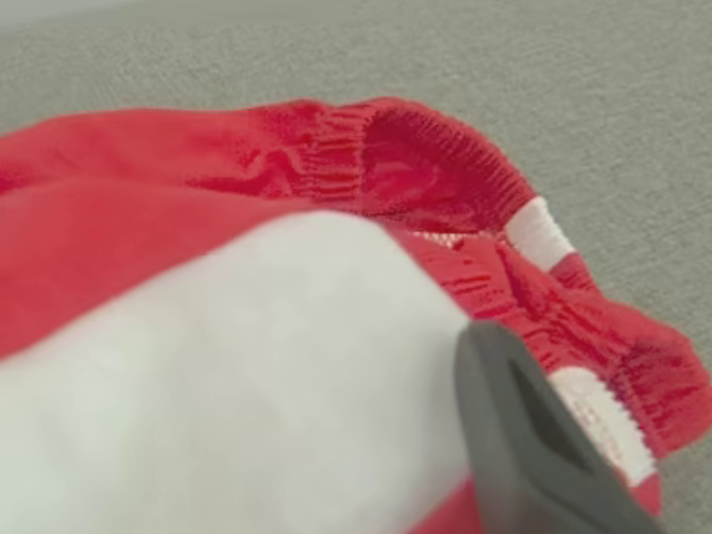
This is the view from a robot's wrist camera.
the surface at (683,303) range from camera (centimeters):
26.3
the surface at (682,11) range from camera (centimeters):
38.2
the surface at (703,514) range from camera (centimeters):
21.2
the surface at (613,190) range from camera (centimeters):
29.8
the surface at (595,228) range from camera (centimeters):
28.3
the surface at (600,172) range from camera (centimeters):
30.3
3D distance between the surface at (600,172) and the surface at (613,190) (centimeters):
0.8
